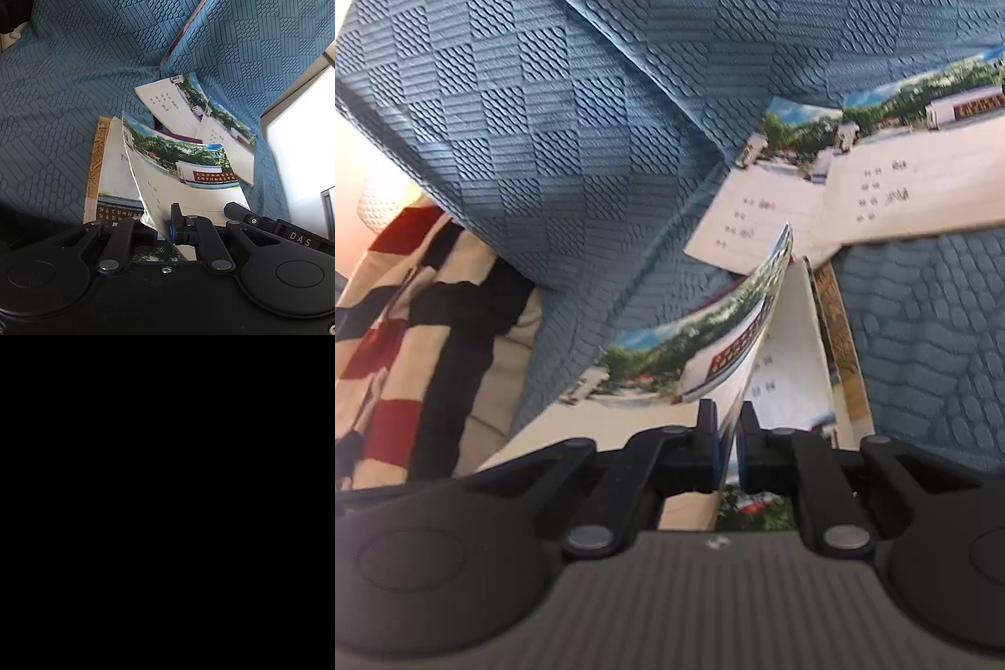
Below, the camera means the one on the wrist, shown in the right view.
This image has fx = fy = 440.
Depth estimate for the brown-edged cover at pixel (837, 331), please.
0.249 m

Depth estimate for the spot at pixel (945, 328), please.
0.200 m

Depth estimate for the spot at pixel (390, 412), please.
0.488 m

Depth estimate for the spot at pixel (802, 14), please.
0.316 m

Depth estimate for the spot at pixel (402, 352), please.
0.541 m

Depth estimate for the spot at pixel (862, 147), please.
0.309 m

